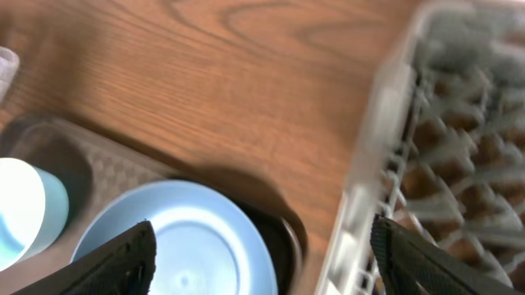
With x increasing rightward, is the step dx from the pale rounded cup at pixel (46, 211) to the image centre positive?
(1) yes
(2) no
1
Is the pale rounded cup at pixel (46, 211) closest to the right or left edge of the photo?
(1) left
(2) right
1
